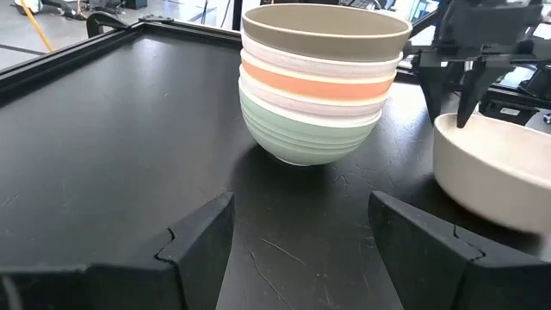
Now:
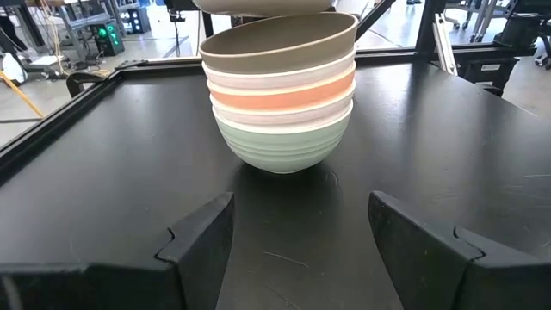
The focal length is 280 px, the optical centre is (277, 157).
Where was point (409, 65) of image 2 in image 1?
hidden
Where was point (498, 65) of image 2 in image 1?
[517, 110]
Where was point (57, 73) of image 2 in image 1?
[73, 12]
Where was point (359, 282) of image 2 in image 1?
[351, 291]
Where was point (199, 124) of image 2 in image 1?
[214, 95]
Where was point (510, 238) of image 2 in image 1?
hidden
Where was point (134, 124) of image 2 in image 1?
[148, 79]
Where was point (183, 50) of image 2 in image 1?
[208, 19]
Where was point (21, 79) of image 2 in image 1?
[35, 9]
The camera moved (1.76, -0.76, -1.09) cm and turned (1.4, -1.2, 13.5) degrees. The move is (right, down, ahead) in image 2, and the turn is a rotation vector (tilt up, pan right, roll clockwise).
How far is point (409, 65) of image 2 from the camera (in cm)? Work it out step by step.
Same point in image 1: hidden, so can't triangulate
Estimated depth ≈ 64.2 cm
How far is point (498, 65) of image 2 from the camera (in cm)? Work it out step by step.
Same point in image 1: (517, 110)
Lens distortion: small
Corrected for the turn = (517, 110) rotated by (-1.4, 1.2, -13.5) degrees = (509, 60)
Disparity in x = 509 - 498 = 11 px
Pixels from centre = 509 - 277 = 232 px
Depth = (focal length × move right - pixels from centre × move ahead) / disparity = (280 × 1.76 - 232 × (-1.09)) / 11 = (492.8 - (-252.88)) / 11 = 745.68 / 11 = 67.8 cm
